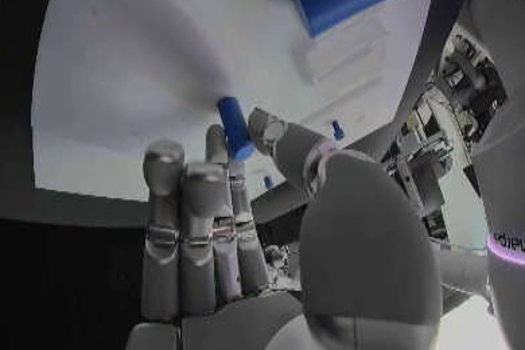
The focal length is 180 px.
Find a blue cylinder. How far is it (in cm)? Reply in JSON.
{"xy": [238, 142], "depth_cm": 11.4}
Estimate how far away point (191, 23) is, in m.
0.075
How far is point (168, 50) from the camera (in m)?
0.080
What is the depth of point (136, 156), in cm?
14.2
